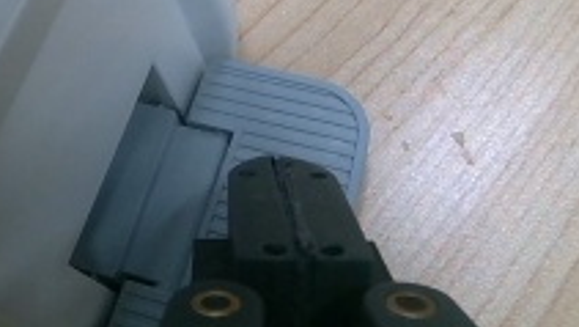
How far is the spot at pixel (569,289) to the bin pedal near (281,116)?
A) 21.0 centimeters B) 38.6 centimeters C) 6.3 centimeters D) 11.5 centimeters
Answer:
C) 6.3 centimeters
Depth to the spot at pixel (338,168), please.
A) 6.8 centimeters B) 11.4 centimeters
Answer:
B) 11.4 centimeters
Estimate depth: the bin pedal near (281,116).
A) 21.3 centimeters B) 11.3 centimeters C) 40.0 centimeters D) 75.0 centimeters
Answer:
B) 11.3 centimeters
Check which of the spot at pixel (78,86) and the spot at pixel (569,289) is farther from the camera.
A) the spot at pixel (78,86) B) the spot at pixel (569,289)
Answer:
B) the spot at pixel (569,289)
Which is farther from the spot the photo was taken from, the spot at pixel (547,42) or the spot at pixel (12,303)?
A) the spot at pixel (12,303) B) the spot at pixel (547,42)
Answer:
B) the spot at pixel (547,42)
